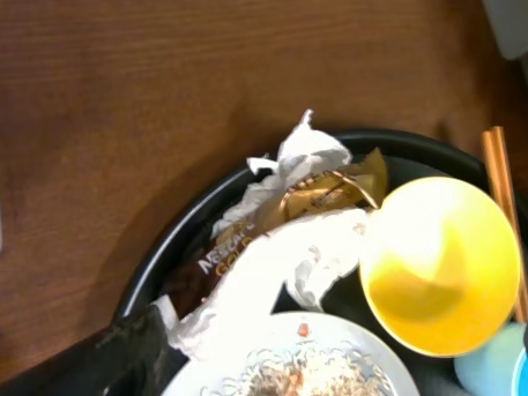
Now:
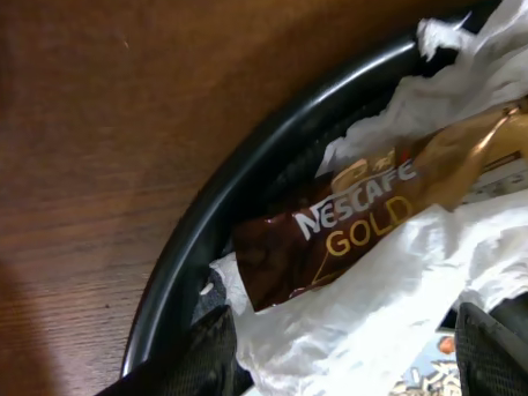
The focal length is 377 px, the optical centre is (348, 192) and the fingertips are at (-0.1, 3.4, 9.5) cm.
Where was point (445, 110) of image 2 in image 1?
[269, 196]
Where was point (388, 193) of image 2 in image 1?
[243, 237]
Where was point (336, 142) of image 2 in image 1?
[218, 221]
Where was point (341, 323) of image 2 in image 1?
[222, 297]
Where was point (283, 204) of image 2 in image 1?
[191, 257]
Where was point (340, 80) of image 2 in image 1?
[214, 190]
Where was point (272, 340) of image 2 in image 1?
[189, 323]
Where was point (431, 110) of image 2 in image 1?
[264, 197]
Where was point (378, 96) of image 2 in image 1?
[237, 196]
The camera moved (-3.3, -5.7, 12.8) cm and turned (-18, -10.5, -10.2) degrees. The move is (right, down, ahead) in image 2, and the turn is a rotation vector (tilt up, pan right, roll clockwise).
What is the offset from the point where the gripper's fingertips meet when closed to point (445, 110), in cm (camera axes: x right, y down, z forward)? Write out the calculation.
Same point in image 1: (269, 196)
Lens distortion: small
Without the rotation = (269, 196) rotated by (18, 10.5, 10.2) degrees = (349, 67)
Shift in x = 349 − 445 = -96 px
Pixels from centre = 349 − 348 = 1 px
Depth = (focal length × move right − pixels from centre × move ahead) ÷ shift = (377 × (-3.3) − 1 × 12.8) ÷ (-96) = (-1244.1 − 12.8) ÷ (-96) = -1256.9 ÷ (-96) = 13.1 cm
Right of the camera = (x − centre x) × depth ÷ focal length = (445 − 348) × 13.1 ÷ 377 = 3.4 cm
Down from the camera = (y − centre y) × depth ÷ focal length = (110 − 192) × 13.1 ÷ 377 = -2.8 cm
Offset = (right, down, depth) − fingertips = (3.4, -2.8, 13.1) − (-0.1, 3.4, 9.5) = (3.5, -6.2, 3.6) cm
Is that point where the fingertips would close? no
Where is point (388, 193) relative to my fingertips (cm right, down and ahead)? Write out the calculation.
Same point in image 1: (243, 237)
Lens distortion: small
Without the rotation = (243, 237) rotated by (18, 10.5, 10.2) degrees = (318, 105)
Shift in y = 105 − 193 = -88 px
Pixels from centre = 105 − 192 = -87 px
Depth = (focal length × move down − pixels from centre × move ahead) ÷ shift = (377 × (-5.7) − (-87) × 12.8) ÷ (-88) = (-2148.9 − (-1113.6)) ÷ (-88) = -1035.3 ÷ (-88) = 11.8 cm
Right of the camera = (x − centre x) × depth ÷ focal length = (388 − 348) × 11.8 ÷ 377 = 1.3 cm
Down from the camera = (y − centre y) × depth ÷ focal length = (193 − 192) × 11.8 ÷ 377 = 0.0 cm
Offset = (right, down, depth) − fingertips = (1.3, 0.0, 11.8) − (-0.1, 3.4, 9.5) = (1.4, -3.4, 2.3) cm
Is that point where the fingertips would close? no
